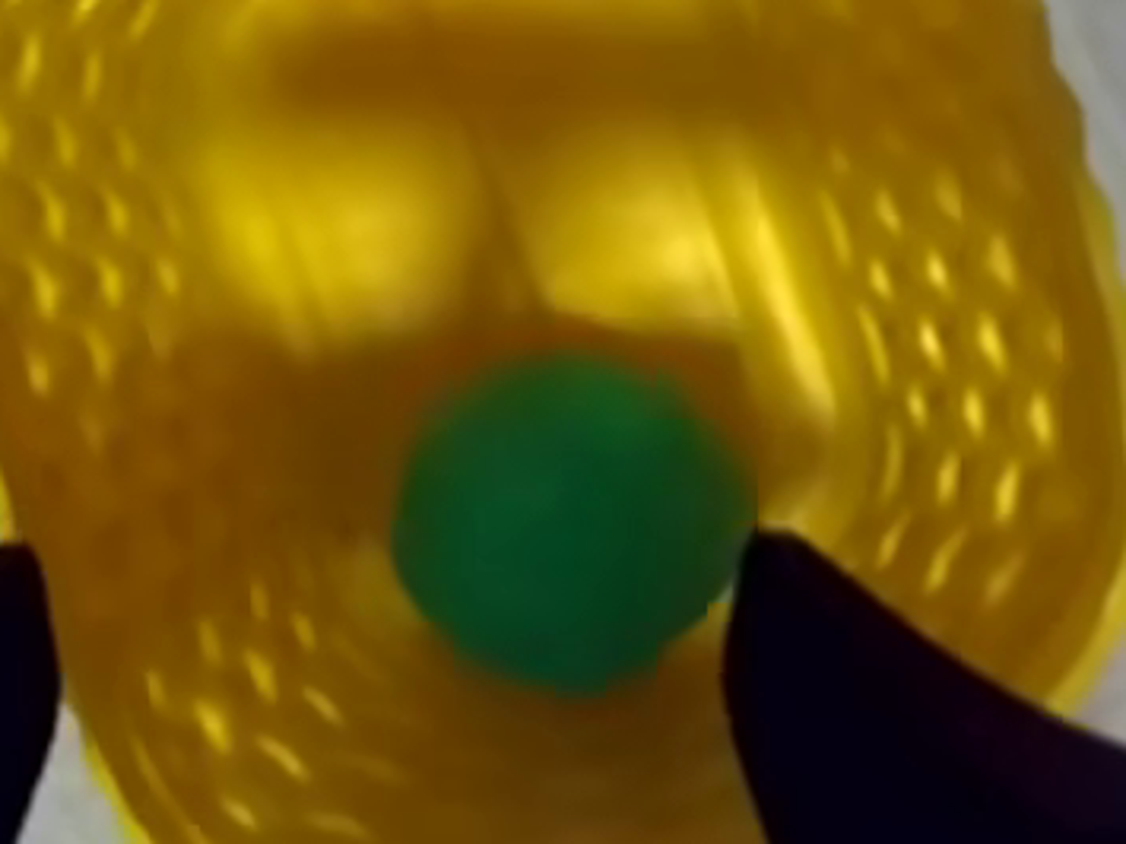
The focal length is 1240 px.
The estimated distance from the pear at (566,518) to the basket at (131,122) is 5 inches.
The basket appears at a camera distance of 10 inches.
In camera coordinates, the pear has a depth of 9 inches.
